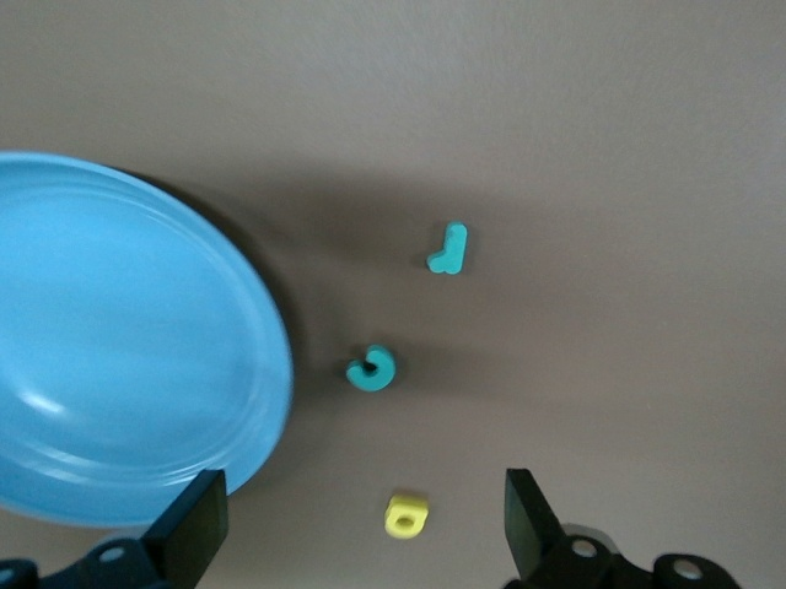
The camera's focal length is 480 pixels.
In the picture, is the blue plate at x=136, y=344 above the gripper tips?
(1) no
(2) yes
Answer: (2) yes
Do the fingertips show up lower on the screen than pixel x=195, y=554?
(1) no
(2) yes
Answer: (1) no
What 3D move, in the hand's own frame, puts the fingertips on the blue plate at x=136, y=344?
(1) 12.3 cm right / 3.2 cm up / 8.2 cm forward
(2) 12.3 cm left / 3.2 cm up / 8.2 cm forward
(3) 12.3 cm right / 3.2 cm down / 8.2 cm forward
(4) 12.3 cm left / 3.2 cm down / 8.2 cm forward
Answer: (2) 12.3 cm left / 3.2 cm up / 8.2 cm forward
